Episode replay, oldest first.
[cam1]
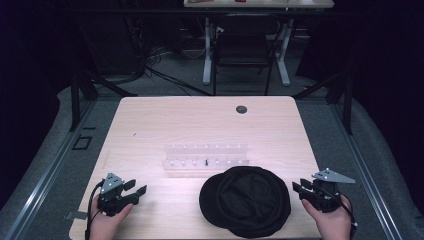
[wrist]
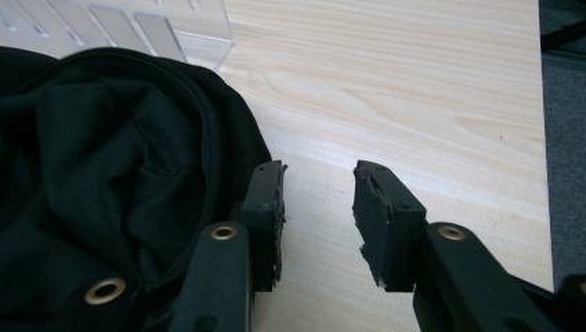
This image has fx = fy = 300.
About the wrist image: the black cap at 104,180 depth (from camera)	0.149 m
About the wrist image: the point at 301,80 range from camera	0.252 m
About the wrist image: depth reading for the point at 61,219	0.152 m
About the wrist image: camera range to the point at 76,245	0.149 m
